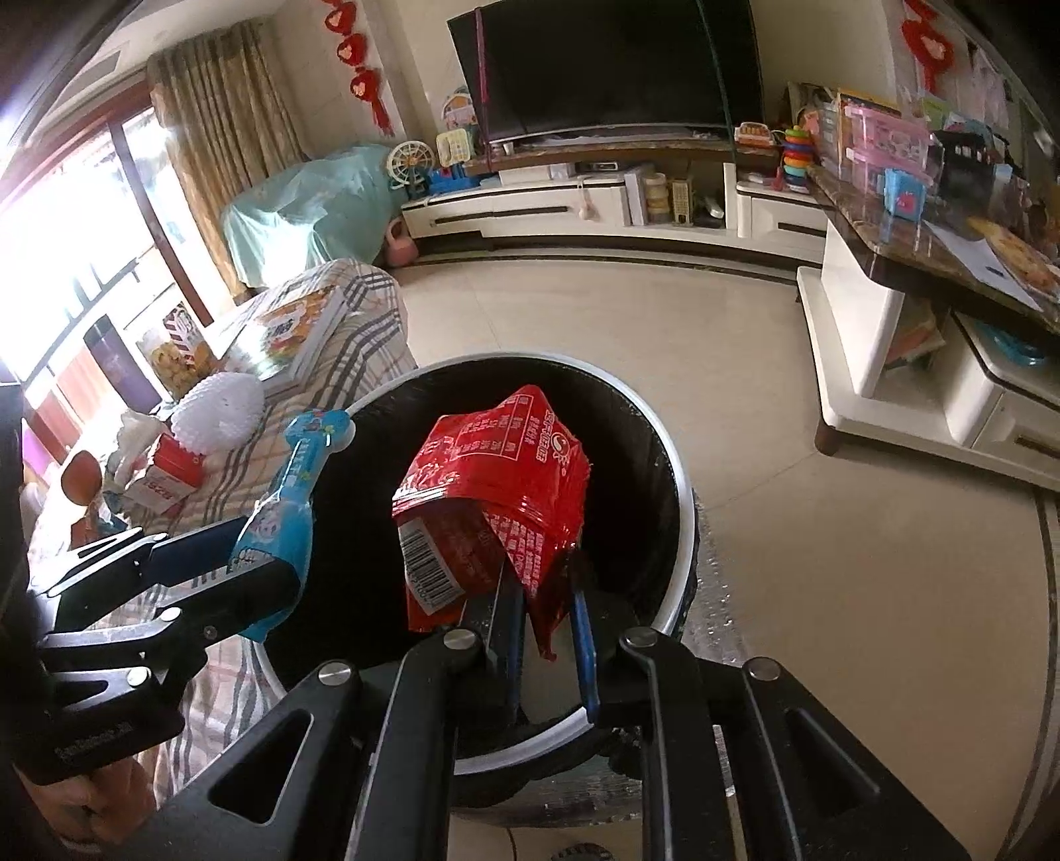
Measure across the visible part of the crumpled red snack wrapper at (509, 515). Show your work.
Actual span: about 5.5 cm
Edge pixels: (395, 492), (581, 530)
Span in pixels = sqrt((581 - 395)^2 + (530 - 492)^2) = 190 px
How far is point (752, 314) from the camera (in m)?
1.025
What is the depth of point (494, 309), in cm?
134.1
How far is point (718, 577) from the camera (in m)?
0.419
